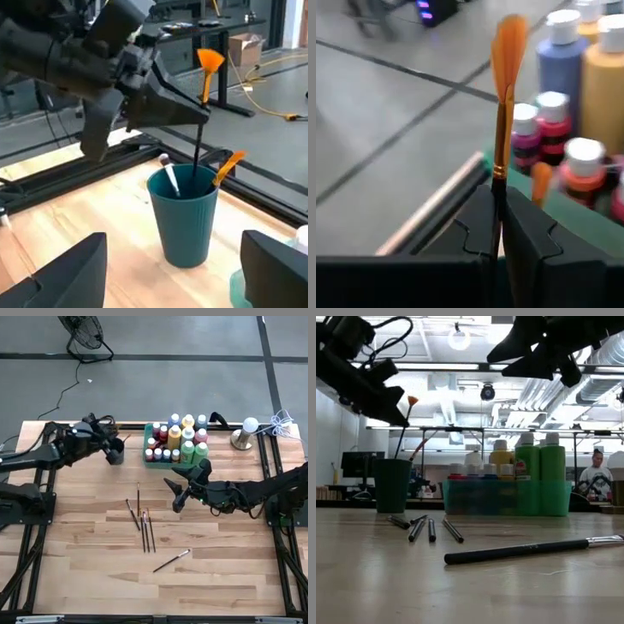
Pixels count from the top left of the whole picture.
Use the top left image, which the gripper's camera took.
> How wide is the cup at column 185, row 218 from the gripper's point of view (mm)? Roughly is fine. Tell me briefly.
About 66mm across.
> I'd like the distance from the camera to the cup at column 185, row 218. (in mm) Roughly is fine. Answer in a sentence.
It's about 380mm away.
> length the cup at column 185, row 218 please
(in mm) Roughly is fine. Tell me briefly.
About 127mm.
